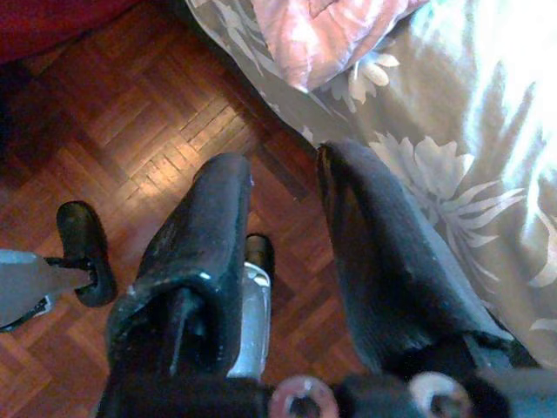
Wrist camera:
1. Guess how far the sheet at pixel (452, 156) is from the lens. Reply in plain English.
From the viewpoint of this photo, the sheet at pixel (452, 156) is 27.0 centimetres away.
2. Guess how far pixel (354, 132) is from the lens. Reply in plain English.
From the viewpoint of this photo, pixel (354, 132) is 32.8 centimetres away.
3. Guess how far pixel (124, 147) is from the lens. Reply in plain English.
From the viewpoint of this photo, pixel (124, 147) is 64.8 centimetres away.
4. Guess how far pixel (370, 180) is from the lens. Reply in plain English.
From the viewpoint of this photo, pixel (370, 180) is 7.1 centimetres away.
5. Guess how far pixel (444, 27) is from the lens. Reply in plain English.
From the viewpoint of this photo, pixel (444, 27) is 23.7 centimetres away.
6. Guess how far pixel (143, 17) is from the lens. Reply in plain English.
From the viewpoint of this photo, pixel (143, 17) is 63.7 centimetres away.
